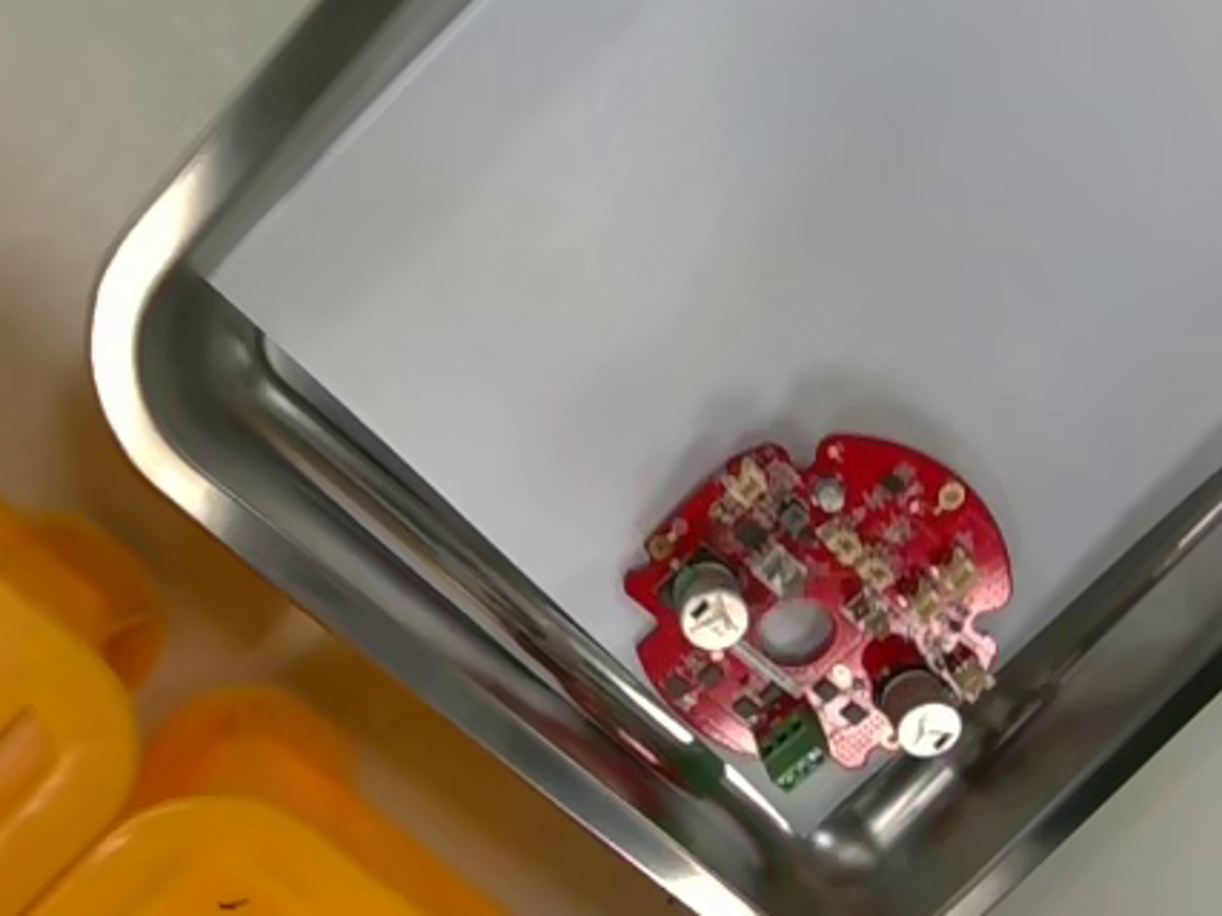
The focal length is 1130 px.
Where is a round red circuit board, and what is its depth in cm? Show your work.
Location: (822, 596)
Edges: (638, 648), (1009, 562)
Size in pixels = √((1009 − 638)² + (648 − 562)²) = 381 px
True size ≈ 9.2 cm
Depth = focal length × true size ÷ size in pixels = 1130 × 9.2 ÷ 381 = 27.3 cm
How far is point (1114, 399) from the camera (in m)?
0.280
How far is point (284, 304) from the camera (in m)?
0.248
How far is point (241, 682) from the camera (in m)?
0.276
